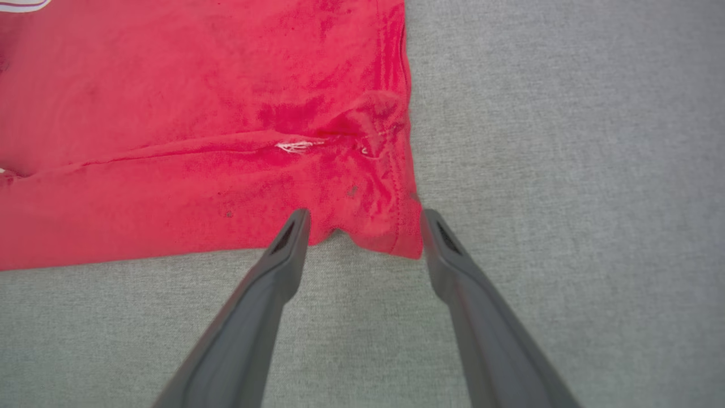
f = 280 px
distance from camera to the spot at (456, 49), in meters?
0.176
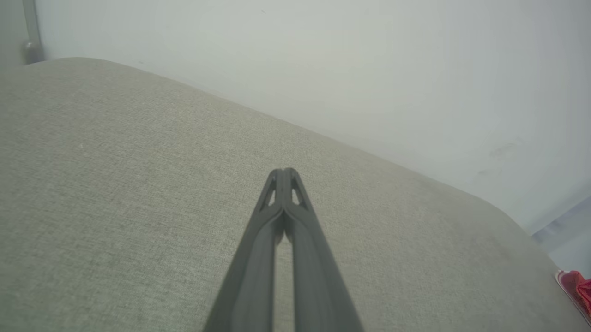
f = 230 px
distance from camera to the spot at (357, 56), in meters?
0.577
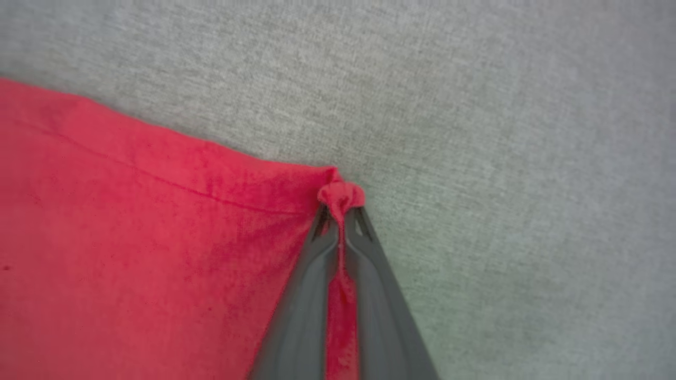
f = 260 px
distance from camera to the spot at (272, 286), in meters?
0.092
